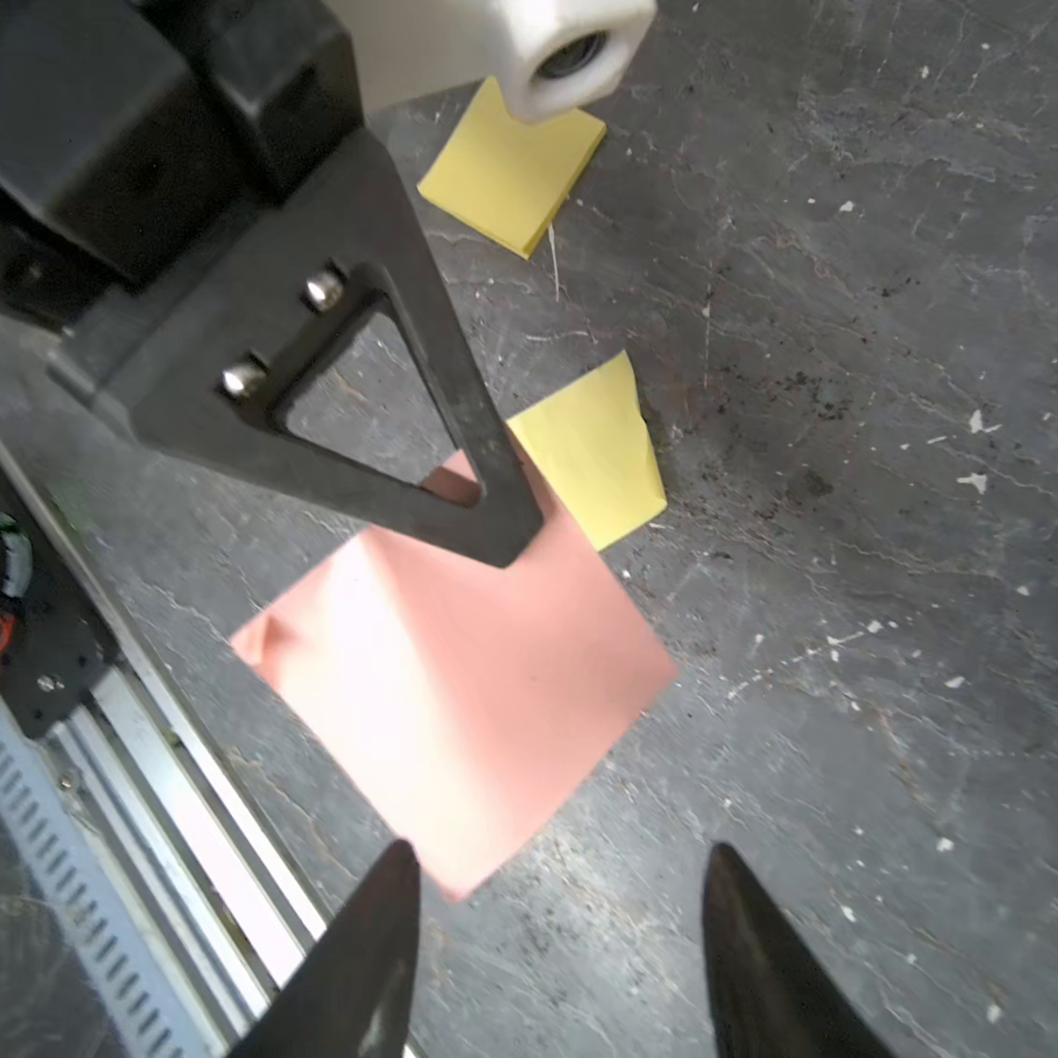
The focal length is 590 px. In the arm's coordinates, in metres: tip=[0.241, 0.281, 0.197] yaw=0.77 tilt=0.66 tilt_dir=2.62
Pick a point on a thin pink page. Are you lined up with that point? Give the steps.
Thin pink page: pixel (465, 677)
Going straight down, the gripper lands at: (653, 717)
Offset right in the image ≈ -0.032 m
Offset up in the image ≈ 0.025 m
Image right, in the arm's axes = (cos(yaw), sin(yaw)) = (cos(0.77), sin(0.77)) = (0.718, 0.696)
Image up, in the arm's axes = (-sin(yaw), cos(yaw)) = (-0.696, 0.718)
Move = offset right × image right + offset up × image up = -0.032 × (0.718, 0.696) + 0.025 × (-0.696, 0.718) = (-0.040, -0.004) m
Goal = tip + move = (0.241, 0.281) + (-0.040, -0.004) = (0.201, 0.277) m
Distance to move = √((-0.040)² + (-0.004)²) = 0.040 m
Lined up (within 0.02 m)? 0.040 ≥ 0.02, so no
